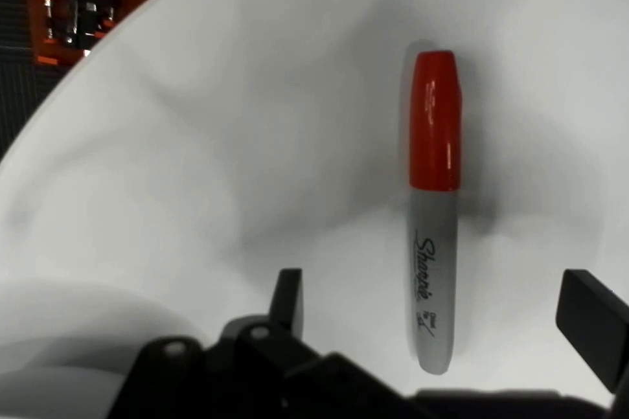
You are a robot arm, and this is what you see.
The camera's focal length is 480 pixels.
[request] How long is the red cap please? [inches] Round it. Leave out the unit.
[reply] 2
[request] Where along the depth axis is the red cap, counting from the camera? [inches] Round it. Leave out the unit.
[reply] 7
